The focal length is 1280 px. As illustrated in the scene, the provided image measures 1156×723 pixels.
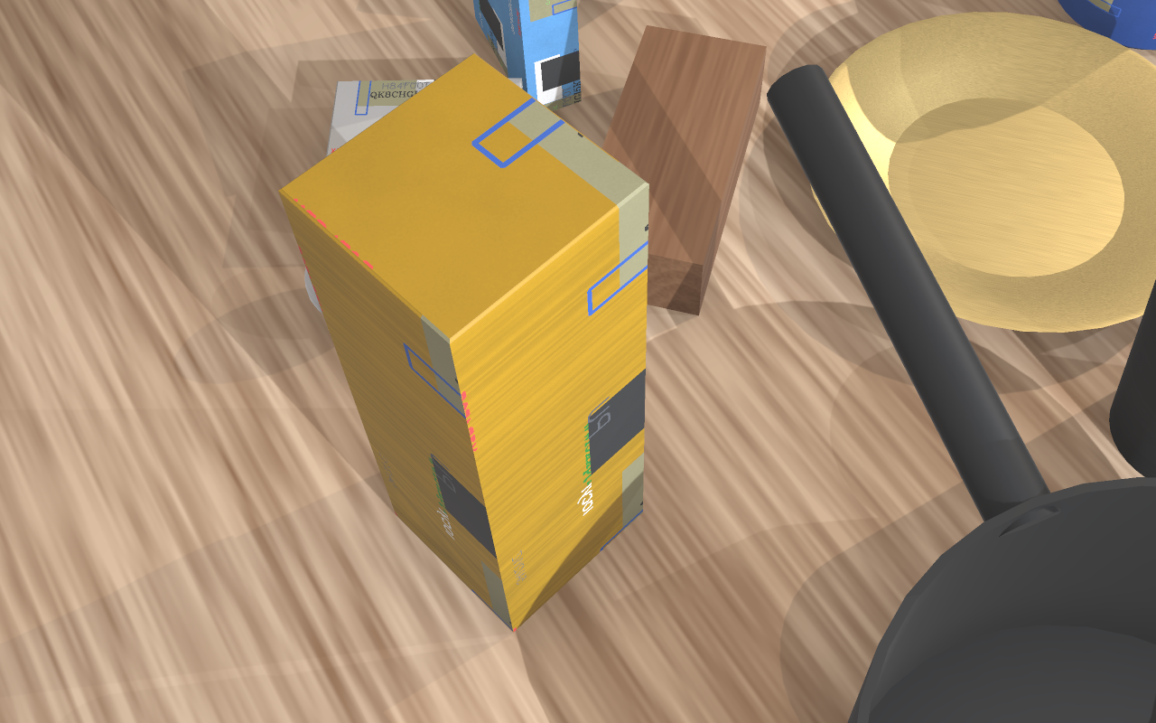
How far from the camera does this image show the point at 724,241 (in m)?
0.587

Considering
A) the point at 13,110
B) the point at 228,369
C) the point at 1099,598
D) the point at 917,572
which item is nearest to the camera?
the point at 1099,598

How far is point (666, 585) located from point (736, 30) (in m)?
0.306

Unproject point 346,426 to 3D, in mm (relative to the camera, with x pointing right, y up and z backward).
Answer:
(-98, -27, -543)

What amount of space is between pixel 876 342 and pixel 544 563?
186 mm

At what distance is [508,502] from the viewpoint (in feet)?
1.338

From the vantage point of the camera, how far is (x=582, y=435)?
0.418m

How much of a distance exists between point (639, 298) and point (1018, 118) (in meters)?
0.316

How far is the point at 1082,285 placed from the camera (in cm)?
55.7

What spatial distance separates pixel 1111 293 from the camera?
548 millimetres

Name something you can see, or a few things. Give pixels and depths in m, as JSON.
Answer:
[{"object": "plate", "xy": [1015, 164], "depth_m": 0.601}, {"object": "block", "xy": [686, 150], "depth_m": 0.568}]

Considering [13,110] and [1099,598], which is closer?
[1099,598]

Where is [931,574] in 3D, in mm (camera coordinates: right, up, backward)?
(104, -63, -377)

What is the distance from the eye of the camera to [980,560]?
1.329 feet

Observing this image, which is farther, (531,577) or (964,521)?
(964,521)

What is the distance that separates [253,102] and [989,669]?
1.422ft

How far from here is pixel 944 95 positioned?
0.623 meters

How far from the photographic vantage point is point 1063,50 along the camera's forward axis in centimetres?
62.1
